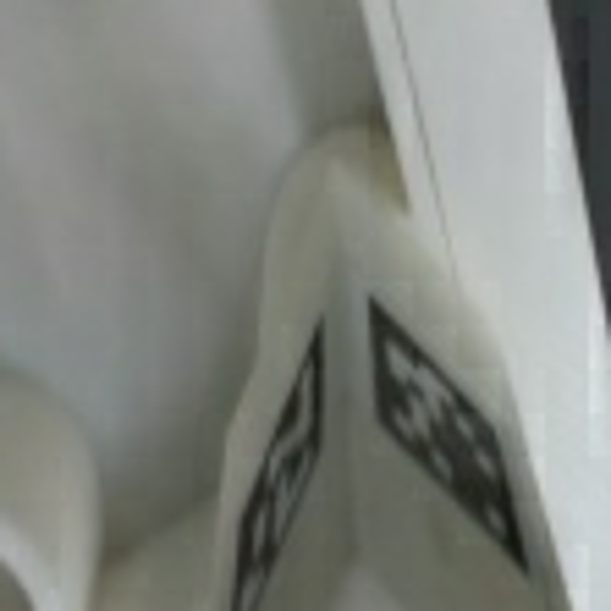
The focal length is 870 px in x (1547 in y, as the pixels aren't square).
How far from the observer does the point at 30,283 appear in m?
0.162

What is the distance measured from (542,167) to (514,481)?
3.5 cm

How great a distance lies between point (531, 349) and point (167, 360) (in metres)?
0.068

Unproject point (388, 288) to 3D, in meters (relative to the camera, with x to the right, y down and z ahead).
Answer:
(0.011, -0.001, 0.114)

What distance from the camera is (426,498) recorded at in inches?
3.44

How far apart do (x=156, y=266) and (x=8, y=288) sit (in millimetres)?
26

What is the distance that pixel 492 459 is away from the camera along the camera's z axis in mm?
106

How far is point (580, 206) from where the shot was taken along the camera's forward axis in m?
0.132

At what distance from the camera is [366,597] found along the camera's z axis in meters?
0.071

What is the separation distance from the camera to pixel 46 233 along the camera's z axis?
6.30 inches

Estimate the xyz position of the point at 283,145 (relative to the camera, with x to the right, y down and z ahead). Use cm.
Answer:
(-0.4, -1.6, 15.7)

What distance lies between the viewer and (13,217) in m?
0.159

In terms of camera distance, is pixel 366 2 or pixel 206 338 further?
pixel 206 338

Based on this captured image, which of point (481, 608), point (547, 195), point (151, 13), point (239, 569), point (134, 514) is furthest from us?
point (134, 514)

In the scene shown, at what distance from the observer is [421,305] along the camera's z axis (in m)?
0.119

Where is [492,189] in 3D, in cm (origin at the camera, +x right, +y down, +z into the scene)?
(2.9, -1.0, 13.1)

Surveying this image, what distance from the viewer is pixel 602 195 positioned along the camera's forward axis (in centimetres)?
16.1

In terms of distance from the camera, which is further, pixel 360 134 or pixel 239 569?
pixel 360 134

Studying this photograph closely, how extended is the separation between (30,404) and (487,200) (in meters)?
0.086

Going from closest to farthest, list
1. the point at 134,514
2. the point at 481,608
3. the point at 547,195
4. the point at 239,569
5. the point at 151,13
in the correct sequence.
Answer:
1. the point at 481,608
2. the point at 239,569
3. the point at 547,195
4. the point at 151,13
5. the point at 134,514

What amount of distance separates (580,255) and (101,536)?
9.6 centimetres

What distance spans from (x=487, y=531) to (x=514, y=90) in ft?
0.160

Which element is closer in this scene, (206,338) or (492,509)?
(492,509)
